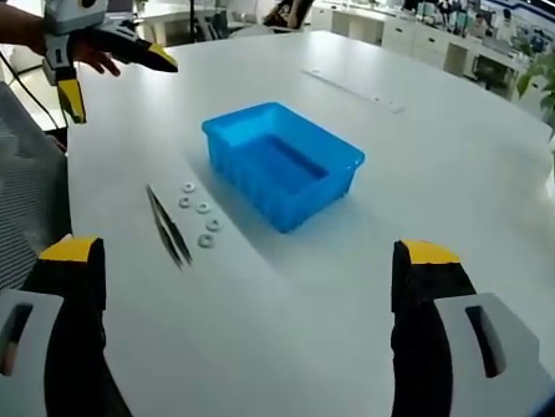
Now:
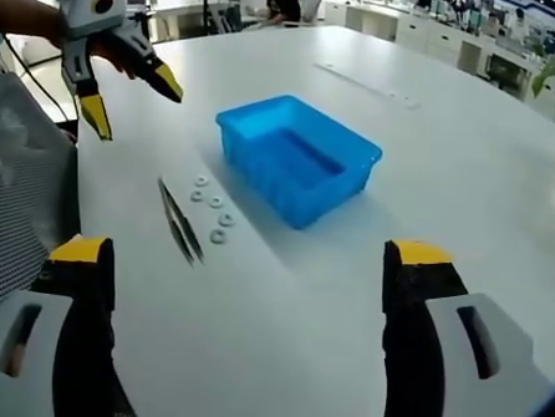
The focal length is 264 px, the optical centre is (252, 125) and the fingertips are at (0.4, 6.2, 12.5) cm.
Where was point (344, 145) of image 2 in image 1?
[327, 150]
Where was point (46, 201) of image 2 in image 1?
[37, 210]
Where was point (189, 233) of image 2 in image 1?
[177, 238]
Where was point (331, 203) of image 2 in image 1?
[316, 207]
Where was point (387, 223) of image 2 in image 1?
[373, 225]
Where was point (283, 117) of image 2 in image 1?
[268, 124]
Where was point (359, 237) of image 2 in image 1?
[343, 239]
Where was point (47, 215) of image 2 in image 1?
[39, 225]
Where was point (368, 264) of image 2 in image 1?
[355, 266]
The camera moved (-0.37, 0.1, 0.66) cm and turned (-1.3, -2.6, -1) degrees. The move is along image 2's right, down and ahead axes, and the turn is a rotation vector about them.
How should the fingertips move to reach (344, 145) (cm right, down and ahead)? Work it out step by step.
Match in image 1: (327, 150)
Lens distortion: small
Without the rotation = (327, 150) rotated by (1.3, 2.6, 1) degrees = (340, 146)
Disparity in x = 340 − 344 = -4 px, too small to triangulate
Estimated depth ≈ 30.2 cm
Right of the camera ≈ 10.9 cm
Down from the camera ≈ 2.4 cm
Offset = (right, down, depth) − fingertips = (10.9, 2.4, 30.2) − (0.4, 6.2, 12.5) = (10.5, -3.8, 17.7) cm
Is that point where the fingertips would close? no
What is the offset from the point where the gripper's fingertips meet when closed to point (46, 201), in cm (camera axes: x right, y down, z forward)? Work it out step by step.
Match in image 1: (37, 210)
Lens distortion: too large to triangulate
Estimated depth ≈ 22.8 cm
Right of the camera ≈ -23.9 cm
Down from the camera ≈ 8.8 cm
Offset = (right, down, depth) − fingertips = (-23.9, 8.8, 22.8) − (0.4, 6.2, 12.5) = (-24.3, 2.6, 10.3) cm
Is that point where the fingertips would close? no
